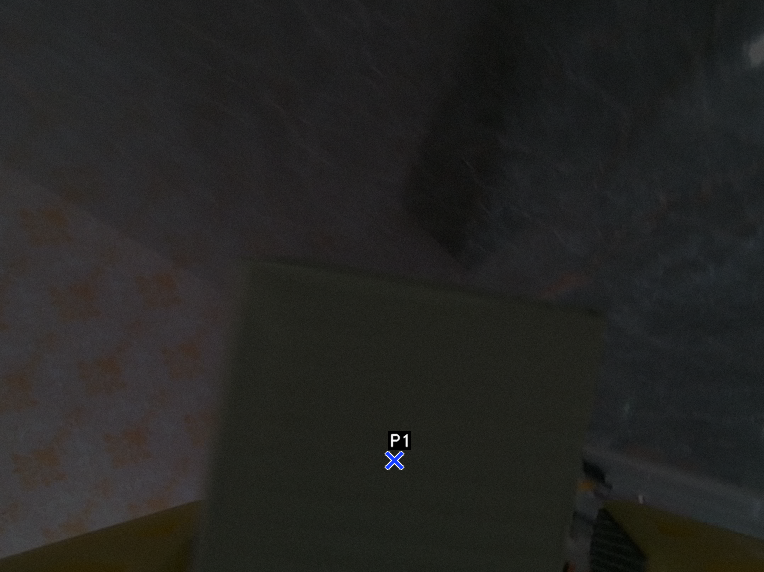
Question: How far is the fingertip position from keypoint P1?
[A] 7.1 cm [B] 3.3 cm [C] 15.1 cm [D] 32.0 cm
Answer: B

